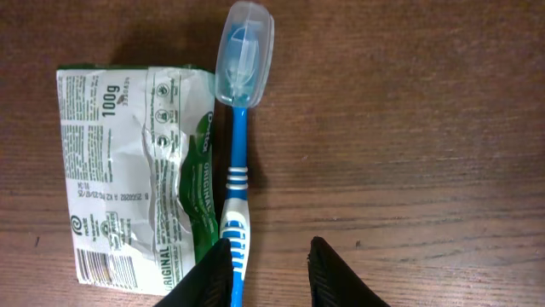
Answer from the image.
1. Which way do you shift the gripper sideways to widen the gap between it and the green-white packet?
right
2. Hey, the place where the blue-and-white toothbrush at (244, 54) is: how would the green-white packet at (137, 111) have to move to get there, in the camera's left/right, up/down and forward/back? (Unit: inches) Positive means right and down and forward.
1.4, -0.8, 0.1
